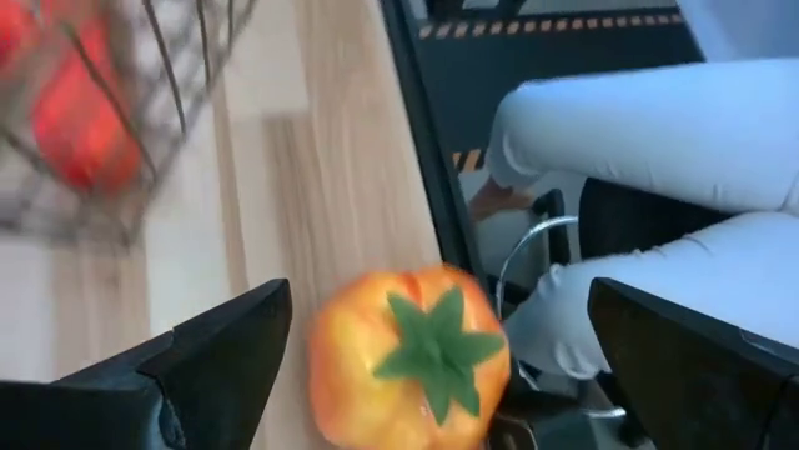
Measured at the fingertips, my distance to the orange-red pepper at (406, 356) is 3.7 centimetres.
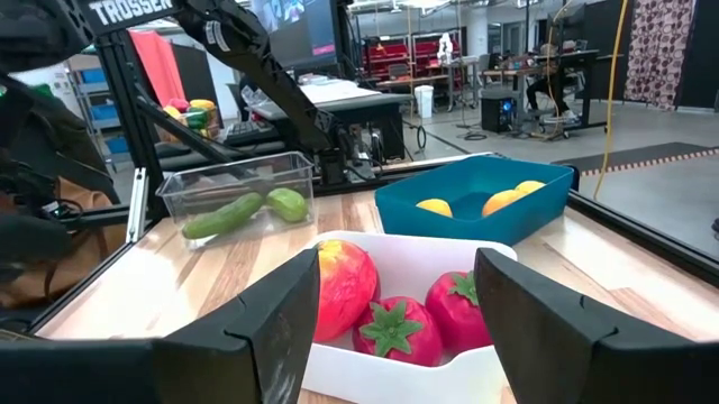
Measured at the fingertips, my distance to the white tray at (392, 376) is 16.4 centimetres.
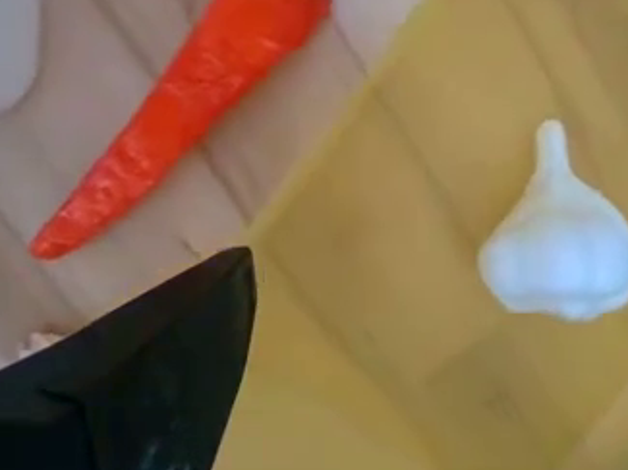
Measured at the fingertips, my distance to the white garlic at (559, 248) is 11.4 centimetres.
